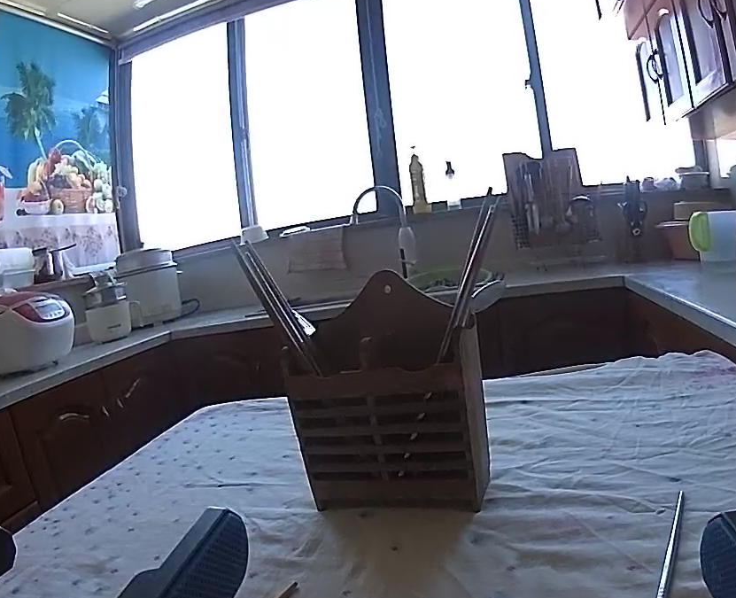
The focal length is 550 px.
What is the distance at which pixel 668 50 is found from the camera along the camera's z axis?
1.32m

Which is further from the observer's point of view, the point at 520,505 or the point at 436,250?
the point at 436,250

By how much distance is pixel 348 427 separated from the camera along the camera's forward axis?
393 mm

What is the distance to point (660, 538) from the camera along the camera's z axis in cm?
27.3

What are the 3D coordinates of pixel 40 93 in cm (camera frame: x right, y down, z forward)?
(-140.7, -87.3, 187.0)

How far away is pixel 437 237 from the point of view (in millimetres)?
1916

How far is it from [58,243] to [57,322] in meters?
0.90

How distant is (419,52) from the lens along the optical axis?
6.781ft

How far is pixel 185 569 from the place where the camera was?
0.08 m

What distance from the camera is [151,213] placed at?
2.44 meters

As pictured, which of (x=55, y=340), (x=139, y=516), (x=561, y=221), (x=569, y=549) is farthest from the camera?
(x=561, y=221)

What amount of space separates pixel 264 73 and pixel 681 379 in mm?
2193

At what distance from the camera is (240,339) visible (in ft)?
5.23

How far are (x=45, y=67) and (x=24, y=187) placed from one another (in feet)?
1.80

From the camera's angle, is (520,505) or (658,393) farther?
(658,393)

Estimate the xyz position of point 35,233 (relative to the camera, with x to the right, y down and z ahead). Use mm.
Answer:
(-1321, -283, 1851)

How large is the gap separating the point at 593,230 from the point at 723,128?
606 mm

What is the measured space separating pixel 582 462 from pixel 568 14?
2082 millimetres

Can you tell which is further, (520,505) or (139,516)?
(139,516)

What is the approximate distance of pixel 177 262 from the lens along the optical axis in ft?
7.36

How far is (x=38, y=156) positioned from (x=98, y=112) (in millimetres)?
486

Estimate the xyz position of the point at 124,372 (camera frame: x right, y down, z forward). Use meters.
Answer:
(-0.698, 0.188, 1.429)

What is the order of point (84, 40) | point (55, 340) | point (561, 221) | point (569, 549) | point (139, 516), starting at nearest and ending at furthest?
point (569, 549) → point (139, 516) → point (55, 340) → point (561, 221) → point (84, 40)
